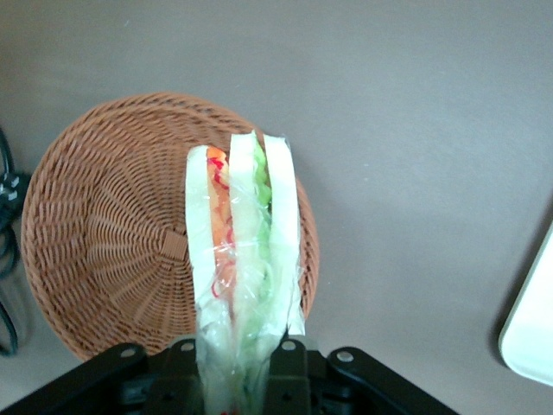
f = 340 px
Q1. Depth order question: does the sandwich seen at (244, 251) come after the basket seen at (113, 243) going away from the camera? Write 1 for yes and 0 for no.
A1. 0

Q2. So how far away from us is the surface at (330, 385) in this picture (millimetres)? Just the number.
A2. 105

Q3. Okay, the surface at (248, 341) versus the surface at (38, 33): which one's closer to the camera?
A3. surface at (248, 341)

Q4. Tell me if the surface at (522, 364) is beyond 570 mm from the camera. Write 1 for yes and 0 for no.
A4. 0

